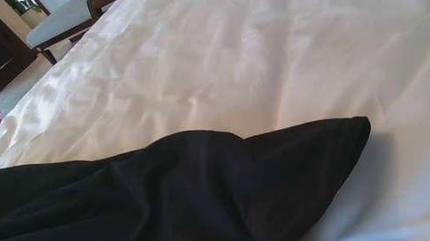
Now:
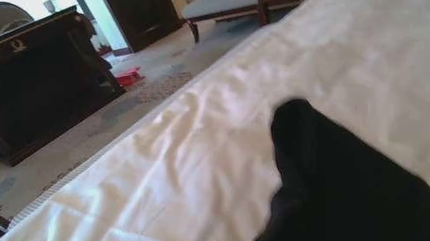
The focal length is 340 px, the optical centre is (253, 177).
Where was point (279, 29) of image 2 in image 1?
[95, 29]
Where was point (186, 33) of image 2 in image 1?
[42, 62]
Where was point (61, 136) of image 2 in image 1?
out of view
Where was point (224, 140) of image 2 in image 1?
[31, 147]
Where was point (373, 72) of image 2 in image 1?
[157, 42]
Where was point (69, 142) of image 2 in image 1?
out of view
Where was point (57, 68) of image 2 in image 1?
out of view
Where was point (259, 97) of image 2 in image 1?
[65, 97]
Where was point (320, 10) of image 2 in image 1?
[127, 1]
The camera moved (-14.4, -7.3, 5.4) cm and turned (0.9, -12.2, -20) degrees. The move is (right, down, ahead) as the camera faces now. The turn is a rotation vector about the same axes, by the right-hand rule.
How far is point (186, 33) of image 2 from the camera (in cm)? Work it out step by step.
Same point in image 1: (42, 62)
Lens distortion: small
Without the rotation = (42, 62) rotated by (-0.9, 12.2, 20) degrees = (176, 30)
Shift in x = 176 - 186 = -10 px
Pixels from centre = 176 - 253 = -77 px
Depth = (focal length * move right - pixels from centre * move ahead) / shift = (340 * (-14.4) - (-77) * 5.4) / (-10) = (-4896 - (-415.8)) / (-10) = -4480.2 / (-10) = 448.0 cm
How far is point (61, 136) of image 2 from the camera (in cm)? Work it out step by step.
Same point in image 1: out of view, so can't triangulate
Estimated depth ≈ 280.2 cm
